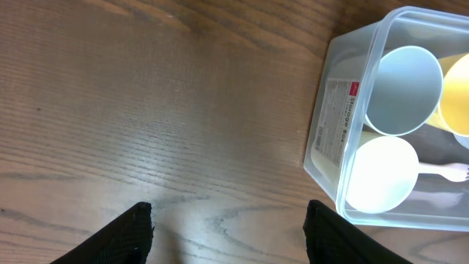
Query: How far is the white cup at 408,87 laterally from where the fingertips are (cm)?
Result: right by 17.5 centimeters
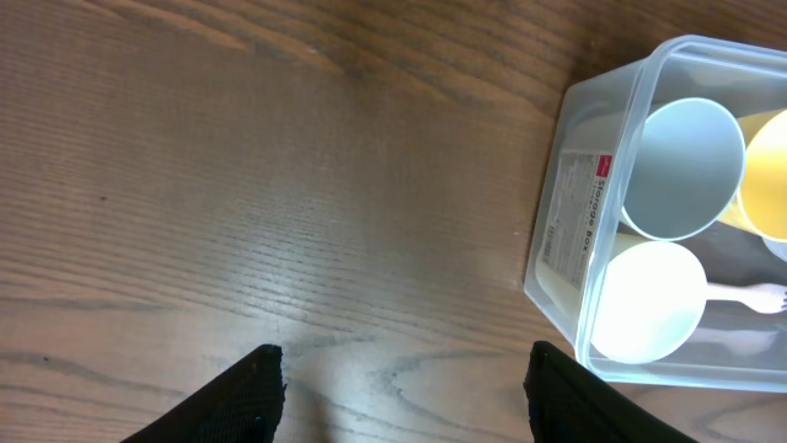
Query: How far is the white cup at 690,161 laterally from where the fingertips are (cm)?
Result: right by 17.5 centimeters
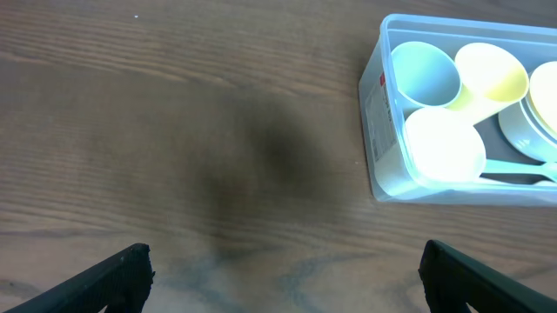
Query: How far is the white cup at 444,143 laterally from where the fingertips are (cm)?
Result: right by 14.2 centimeters
